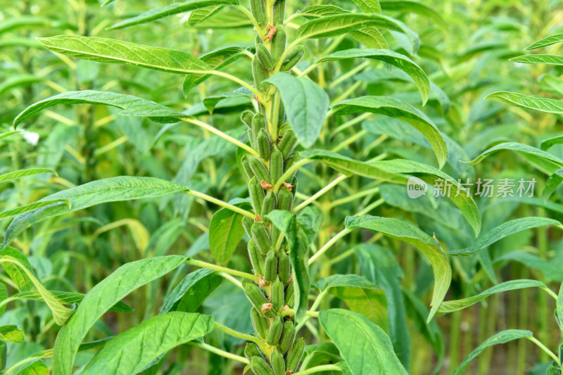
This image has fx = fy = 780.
distance from the narrow pointed leaf at <419, 243> to the broad green leaf at <124, 53>? Give it in mm.

~231 mm

Edge to edge, how wide is the green stem at <222, 269>? Give it in mm.

~3 mm

What is the real-world size of the green stem at <222, 269> at its longest? Give it in mm.

~50 mm

If I'm looking through this camera, how far away is the green stem at <222, 269>? Give it in mm.

~522 mm

The broad green leaf at <124, 53> — real length? Give it in mm.

~113 mm

